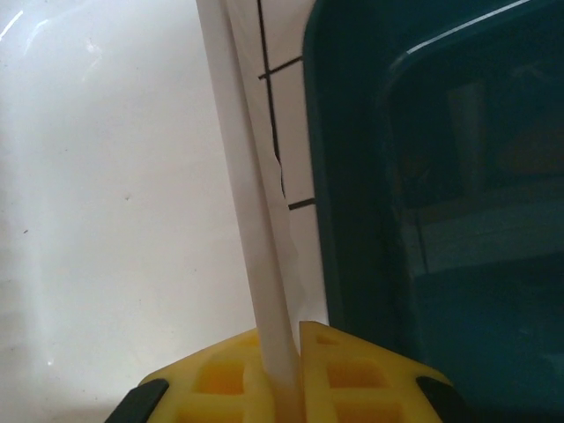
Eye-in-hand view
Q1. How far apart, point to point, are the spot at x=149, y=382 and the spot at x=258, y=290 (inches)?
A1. 1.0 in

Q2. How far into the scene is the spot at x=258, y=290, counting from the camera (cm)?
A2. 6.6 cm

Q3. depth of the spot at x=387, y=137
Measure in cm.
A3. 18.2 cm

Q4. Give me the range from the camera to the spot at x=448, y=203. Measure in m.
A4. 0.160 m

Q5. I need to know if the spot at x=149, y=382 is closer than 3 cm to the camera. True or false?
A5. False

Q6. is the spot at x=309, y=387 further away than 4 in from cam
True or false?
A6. False

